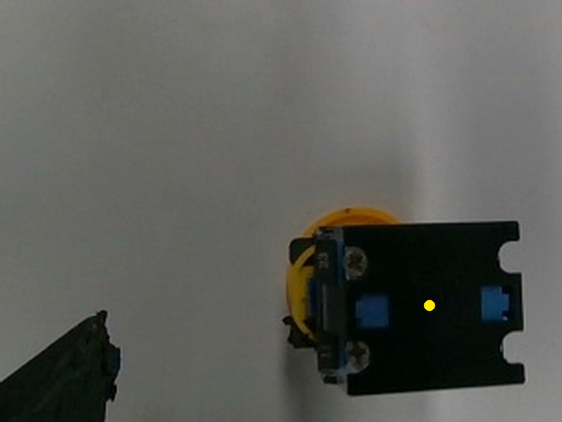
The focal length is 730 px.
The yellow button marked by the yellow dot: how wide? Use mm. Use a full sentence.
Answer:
Measured across, the yellow button marked by the yellow dot comes to 28 mm.
